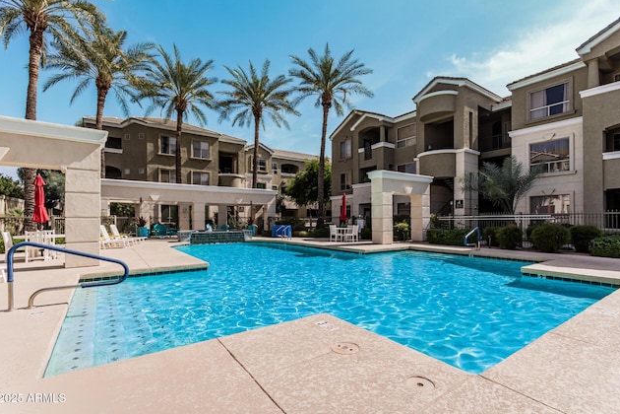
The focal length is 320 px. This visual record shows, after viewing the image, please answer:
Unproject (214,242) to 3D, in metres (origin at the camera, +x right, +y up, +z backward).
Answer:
(-6.16, -2.30, -20.43)

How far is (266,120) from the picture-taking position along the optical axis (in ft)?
94.7

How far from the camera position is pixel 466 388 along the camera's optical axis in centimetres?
269

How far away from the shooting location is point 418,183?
17946mm

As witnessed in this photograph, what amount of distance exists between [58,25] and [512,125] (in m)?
26.2

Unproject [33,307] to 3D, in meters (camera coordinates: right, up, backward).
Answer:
(-4.63, -1.67, -5.35)

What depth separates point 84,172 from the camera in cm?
959

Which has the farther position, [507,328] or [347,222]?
[347,222]

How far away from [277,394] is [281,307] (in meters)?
4.37

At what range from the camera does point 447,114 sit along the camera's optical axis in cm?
2250

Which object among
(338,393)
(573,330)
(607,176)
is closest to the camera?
(338,393)

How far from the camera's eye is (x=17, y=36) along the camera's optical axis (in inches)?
602

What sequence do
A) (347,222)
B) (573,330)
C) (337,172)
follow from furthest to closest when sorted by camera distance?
1. (337,172)
2. (347,222)
3. (573,330)

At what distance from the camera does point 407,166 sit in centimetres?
2690

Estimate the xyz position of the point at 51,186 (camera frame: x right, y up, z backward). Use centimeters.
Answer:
(-2692, 211, -3318)

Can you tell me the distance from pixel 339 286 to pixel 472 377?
19.3ft

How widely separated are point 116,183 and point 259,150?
69.5 feet

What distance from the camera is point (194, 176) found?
33785mm

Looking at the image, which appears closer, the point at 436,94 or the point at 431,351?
the point at 431,351

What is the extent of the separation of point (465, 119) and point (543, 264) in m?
14.6

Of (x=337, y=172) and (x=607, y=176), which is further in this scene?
(x=337, y=172)

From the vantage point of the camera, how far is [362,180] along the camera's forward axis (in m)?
29.6

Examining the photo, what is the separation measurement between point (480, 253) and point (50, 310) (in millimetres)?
13865
